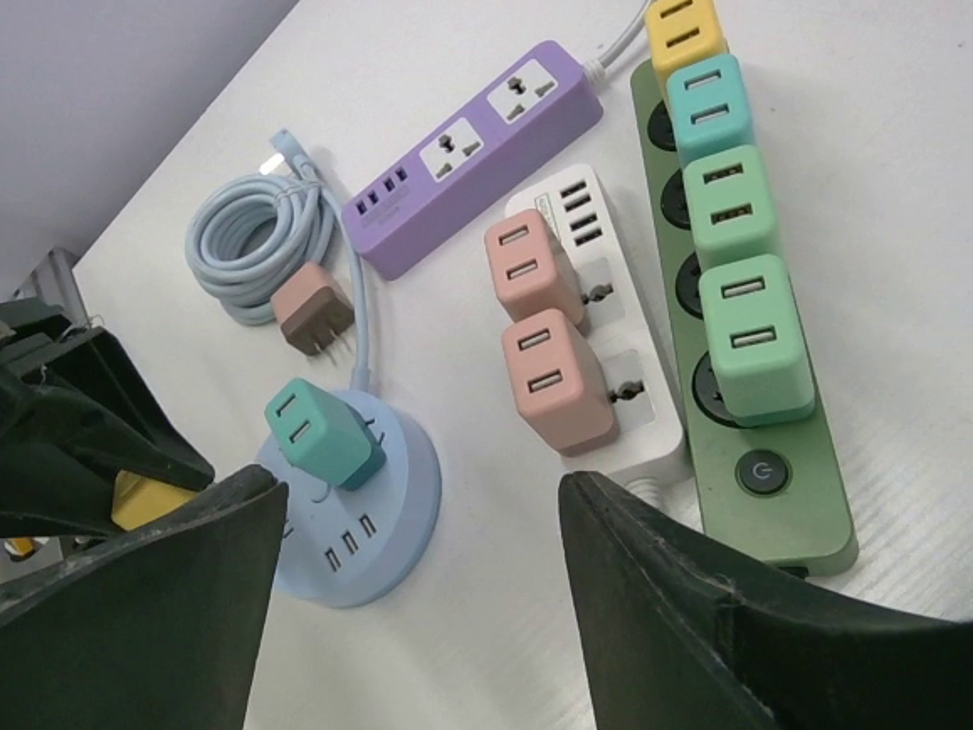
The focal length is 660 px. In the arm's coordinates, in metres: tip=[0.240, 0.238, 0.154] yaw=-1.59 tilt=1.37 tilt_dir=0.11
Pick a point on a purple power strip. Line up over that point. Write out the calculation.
Purple power strip: at (541, 105)
Spot straight below the gripper: (618, 588)
Gap right in the image ≈ -0.002 m
Gap up in the image ≈ 0.245 m
Image right, in the arm's axes = (cos(yaw), sin(yaw)) = (cos(-1.59), sin(-1.59)) = (-0.019, -1.000)
Image up, in the arm's axes = (-sin(yaw), cos(yaw)) = (1.000, -0.019)
Move = gap right * image right + gap up * image up = -0.002 * (-0.019, -1.000) + 0.245 * (1.000, -0.019) = (0.245, -0.003) m
Goal = tip + move = (0.240, 0.238) + (0.245, -0.003) = (0.485, 0.235) m
Length of the move = sqrt(0.245^2 + (-0.003)^2) = 0.245 m
Lined up before the move (within 0.02 m)? 0.245 >= 0.02, so no
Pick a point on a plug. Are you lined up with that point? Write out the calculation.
Plug: at (321, 433)
Spot straight below the gripper: (618, 588)
Gap right in the image ≈ -0.097 m
Gap up in the image ≈ 0.061 m
Image right, in the arm's axes = (cos(yaw), sin(yaw)) = (cos(-1.59), sin(-1.59)) = (-0.019, -1.000)
Image up, in the arm's axes = (-sin(yaw), cos(yaw)) = (1.000, -0.019)
Move = gap right * image right + gap up * image up = -0.097 * (-0.019, -1.000) + 0.061 * (1.000, -0.019) = (0.063, 0.096) m
Goal = tip + move = (0.240, 0.238) + (0.063, 0.096) = (0.303, 0.334) m
Length of the move = sqrt(0.063^2 + 0.096^2) = 0.115 m
Lined up (within 0.02 m)? 0.115 >= 0.02, so no
